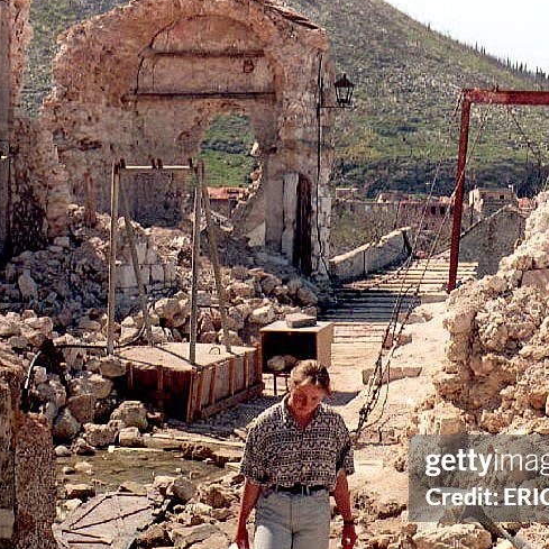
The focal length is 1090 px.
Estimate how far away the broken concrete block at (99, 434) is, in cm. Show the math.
Edge pixels: (83, 434), (117, 434)
Actual size ~ 33.0 cm
Size in pixels = 117 - 83 = 34 px
Depth = focal length * actual size / size in pixels = 1090 * 33.0 / 34 = 1057.9 cm
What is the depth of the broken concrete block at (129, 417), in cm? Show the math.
Edge pixels: (111, 415), (147, 415)
Actual size ~ 37.1 cm
Size in pixels = 147 - 111 = 36 px
Depth = focal length * actual size / size in pixels = 1090 * 37.1 / 36 = 1123.3 cm
